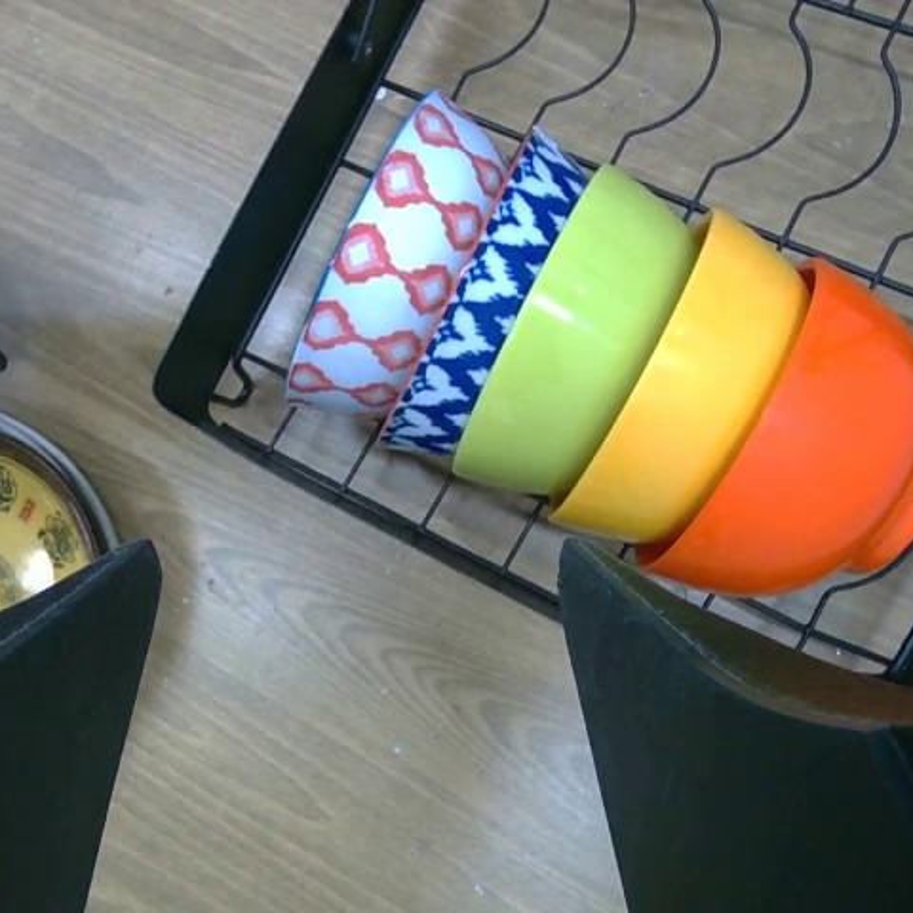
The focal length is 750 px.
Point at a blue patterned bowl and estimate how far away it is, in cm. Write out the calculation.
Position in the image: (543, 191)
Opposite edges: (414, 450), (561, 153)
Size in the image = √((561 − 414)² + (450 − 153)²) = 331 px
Physical size ≈ 9.8 cm
Depth = focal length × physical size ÷ size in the image = 750 × 9.8 ÷ 331 = 22.2 cm
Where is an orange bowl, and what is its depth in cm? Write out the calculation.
Position in the image: (839, 476)
Opposite edges: (749, 594), (904, 326)
Size in the image = √((904 − 749)² + (594 − 326)²) = 310 px
Physical size ≈ 8.7 cm
Depth = focal length × physical size ÷ size in the image = 750 × 8.7 ÷ 310 = 21.0 cm
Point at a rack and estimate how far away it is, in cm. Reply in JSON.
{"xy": [872, 56], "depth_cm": 29.7}
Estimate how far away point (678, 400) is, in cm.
19.5
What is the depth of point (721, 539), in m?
0.207
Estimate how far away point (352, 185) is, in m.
0.336
